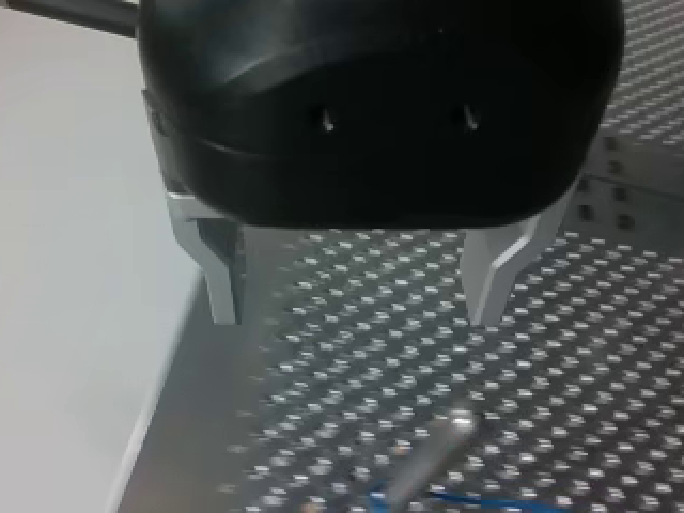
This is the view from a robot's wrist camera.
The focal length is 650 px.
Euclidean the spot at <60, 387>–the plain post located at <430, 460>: 21.2 cm
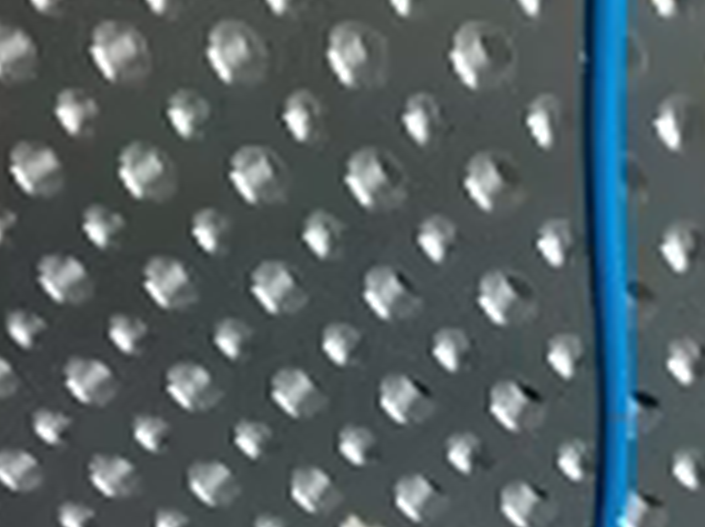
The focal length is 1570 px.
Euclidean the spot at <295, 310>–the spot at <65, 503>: 6.9 cm
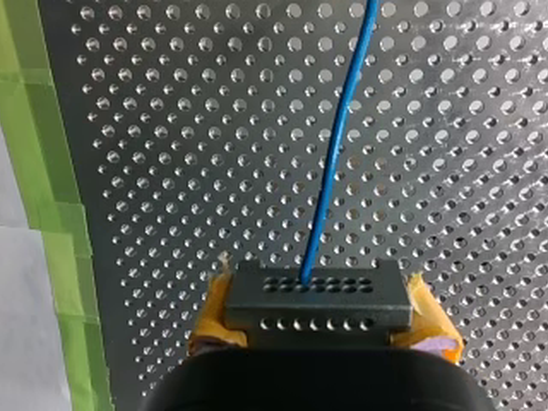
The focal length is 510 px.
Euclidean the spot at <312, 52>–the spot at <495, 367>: 29.0 cm
